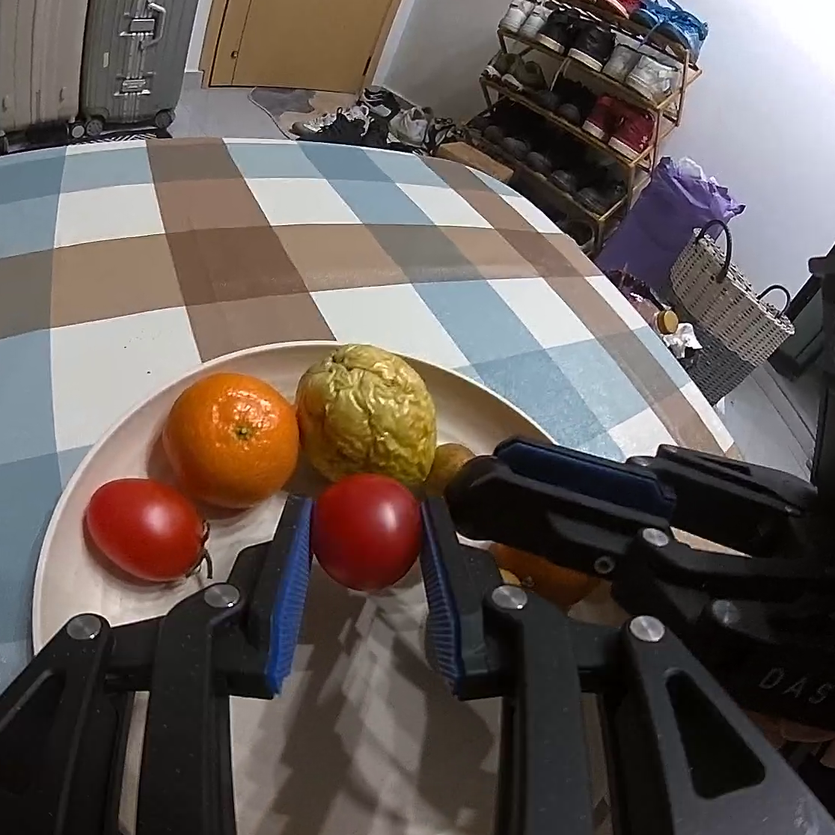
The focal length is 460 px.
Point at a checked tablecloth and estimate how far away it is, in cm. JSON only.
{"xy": [229, 258], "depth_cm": 26.5}
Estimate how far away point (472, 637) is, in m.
0.071
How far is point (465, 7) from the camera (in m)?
1.728
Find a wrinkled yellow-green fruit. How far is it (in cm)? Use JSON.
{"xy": [371, 411], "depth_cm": 15.6}
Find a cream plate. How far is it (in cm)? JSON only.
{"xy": [79, 490], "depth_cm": 12.6}
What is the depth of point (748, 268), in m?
1.252
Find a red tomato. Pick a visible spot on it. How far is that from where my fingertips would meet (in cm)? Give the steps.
Where the fingertips would meet: at (365, 510), depth ~ 13.1 cm
Red tomato: at (367, 531), depth ~ 11.4 cm
Forward = object depth - fingertip depth = 11.4 - 13.1 = -1.7 cm
Right of the fingertips ~ 0.1 cm
Down from the fingertips ~ 0.1 cm
Total distance = sqrt(forward**2 + right**2 + down**2) = sqrt((-1.7)**2 + 0.1**2 + 0.1**2) = 1.7 cm
